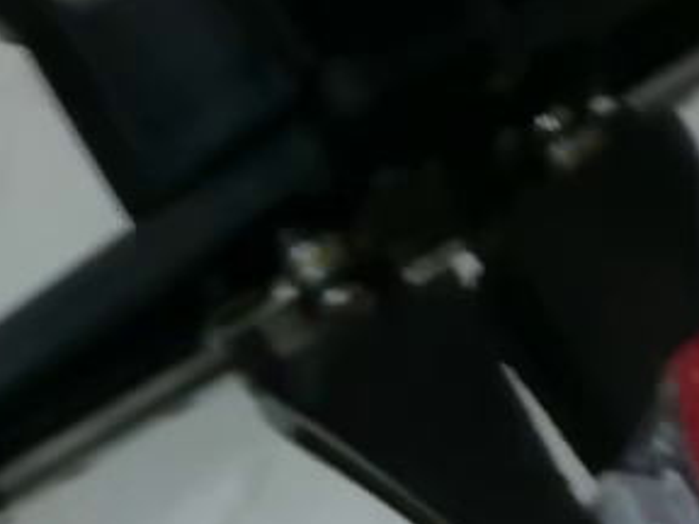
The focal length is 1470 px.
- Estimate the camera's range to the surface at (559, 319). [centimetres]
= 16.0
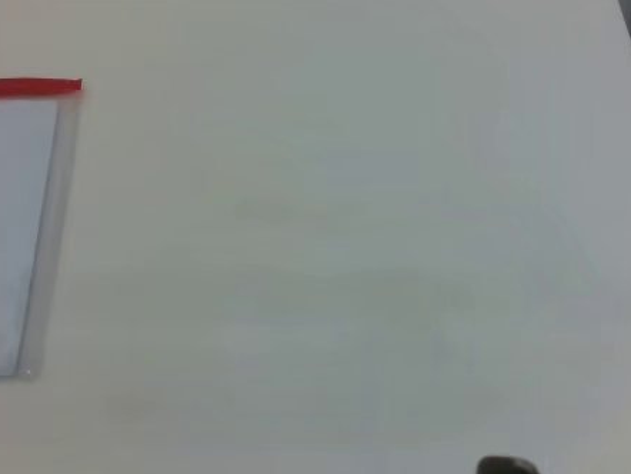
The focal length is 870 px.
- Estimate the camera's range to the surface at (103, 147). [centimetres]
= 61.3
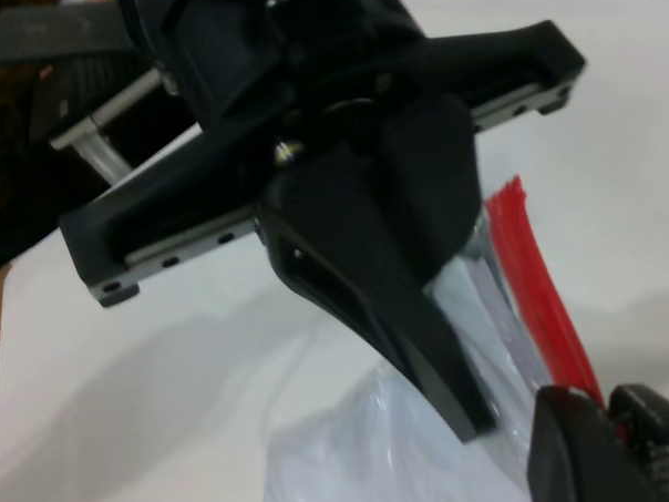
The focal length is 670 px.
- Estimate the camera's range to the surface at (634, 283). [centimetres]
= 29.9
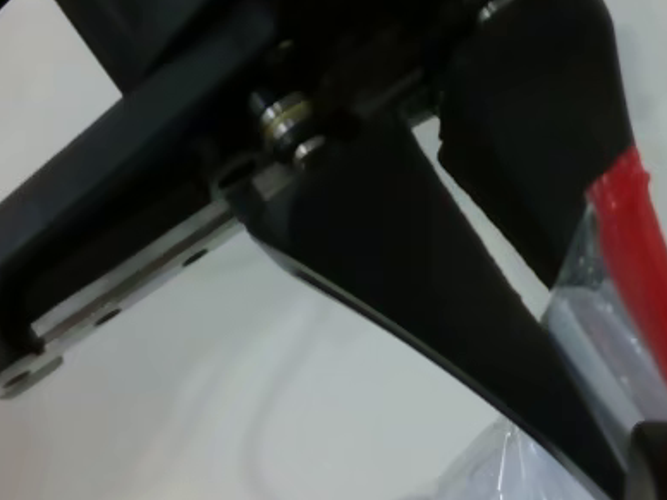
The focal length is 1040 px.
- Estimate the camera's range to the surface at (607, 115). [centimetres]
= 14.6
